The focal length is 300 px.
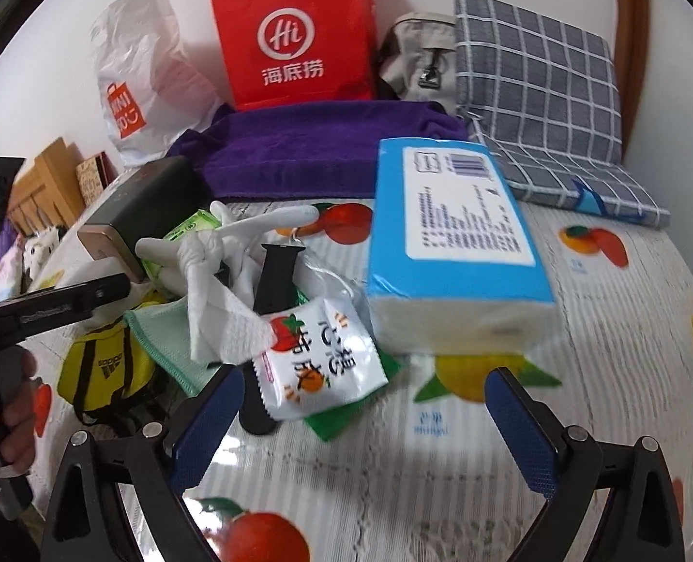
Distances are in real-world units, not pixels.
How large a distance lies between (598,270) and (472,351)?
150mm

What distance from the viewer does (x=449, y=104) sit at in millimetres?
343

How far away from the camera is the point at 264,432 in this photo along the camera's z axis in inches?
5.30

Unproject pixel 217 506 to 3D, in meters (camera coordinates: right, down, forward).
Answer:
(-0.069, 0.116, 0.111)

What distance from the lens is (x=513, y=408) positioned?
0.079 m

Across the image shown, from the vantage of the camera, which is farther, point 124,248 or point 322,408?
point 124,248

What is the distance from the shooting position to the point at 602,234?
0.207 metres

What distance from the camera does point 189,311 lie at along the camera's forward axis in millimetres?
145

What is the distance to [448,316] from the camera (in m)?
0.126

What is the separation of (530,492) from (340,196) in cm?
26.7

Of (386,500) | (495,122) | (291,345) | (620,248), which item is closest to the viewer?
(386,500)

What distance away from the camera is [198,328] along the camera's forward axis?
0.140 meters

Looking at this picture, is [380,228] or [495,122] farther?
[495,122]

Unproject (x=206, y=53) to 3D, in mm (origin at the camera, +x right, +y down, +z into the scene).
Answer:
(-290, -457, 420)

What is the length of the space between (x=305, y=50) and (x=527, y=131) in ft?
1.065

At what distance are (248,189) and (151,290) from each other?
0.431 feet

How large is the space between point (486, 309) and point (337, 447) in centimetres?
9.7

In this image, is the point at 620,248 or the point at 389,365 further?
the point at 620,248

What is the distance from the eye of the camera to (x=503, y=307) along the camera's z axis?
4.60 inches

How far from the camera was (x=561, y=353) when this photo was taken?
0.476 feet

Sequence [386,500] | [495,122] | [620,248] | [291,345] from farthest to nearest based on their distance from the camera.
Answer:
[495,122] > [620,248] > [291,345] > [386,500]

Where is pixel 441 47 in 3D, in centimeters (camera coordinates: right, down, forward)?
(12.3, -32.1, 30.0)

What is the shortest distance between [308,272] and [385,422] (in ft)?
0.381
